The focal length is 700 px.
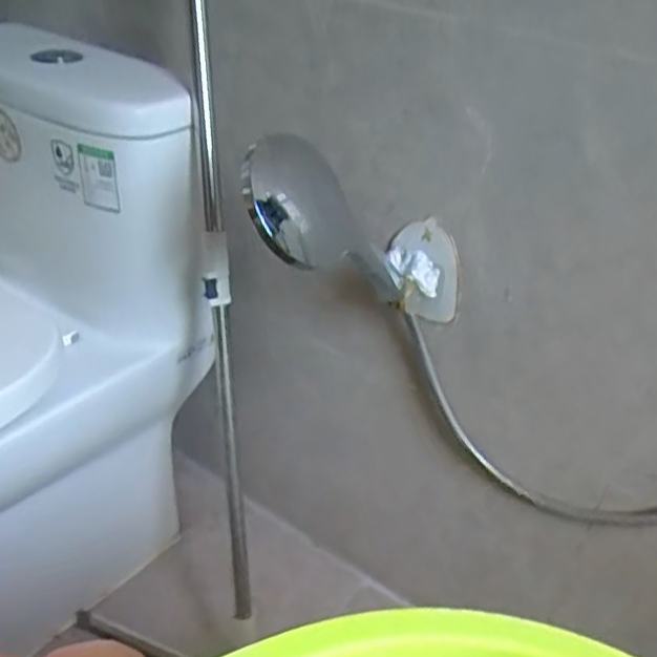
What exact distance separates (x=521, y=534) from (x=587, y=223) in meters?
0.38

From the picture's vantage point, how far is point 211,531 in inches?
42.22

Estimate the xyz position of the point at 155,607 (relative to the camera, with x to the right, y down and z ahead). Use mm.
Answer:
(-238, 385, 965)

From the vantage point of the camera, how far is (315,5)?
0.76 metres

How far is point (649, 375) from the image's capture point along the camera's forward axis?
65.0 centimetres

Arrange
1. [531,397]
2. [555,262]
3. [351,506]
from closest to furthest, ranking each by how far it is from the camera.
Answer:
[555,262] → [531,397] → [351,506]

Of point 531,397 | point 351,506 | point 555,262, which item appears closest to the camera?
point 555,262

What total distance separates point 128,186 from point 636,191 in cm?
51.5

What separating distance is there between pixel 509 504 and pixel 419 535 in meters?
0.15

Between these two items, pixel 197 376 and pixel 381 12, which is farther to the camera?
pixel 197 376

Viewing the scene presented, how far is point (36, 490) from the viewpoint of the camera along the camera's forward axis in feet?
2.49

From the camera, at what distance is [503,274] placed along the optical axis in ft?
2.30

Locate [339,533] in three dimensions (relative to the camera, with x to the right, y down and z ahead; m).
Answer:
(0.016, 0.291, 0.993)

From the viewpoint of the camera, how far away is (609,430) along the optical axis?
697 millimetres

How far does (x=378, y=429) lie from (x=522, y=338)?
245 millimetres

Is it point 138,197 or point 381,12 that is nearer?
point 381,12

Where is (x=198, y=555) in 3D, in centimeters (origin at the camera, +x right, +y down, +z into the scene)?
(-18.7, 32.8, 101.0)

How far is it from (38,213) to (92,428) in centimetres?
28.3

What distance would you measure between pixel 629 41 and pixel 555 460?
413mm

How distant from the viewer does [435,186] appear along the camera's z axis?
2.336 feet

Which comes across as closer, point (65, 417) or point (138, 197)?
point (65, 417)

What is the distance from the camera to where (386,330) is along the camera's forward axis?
78.3cm

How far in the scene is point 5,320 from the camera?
2.603 feet
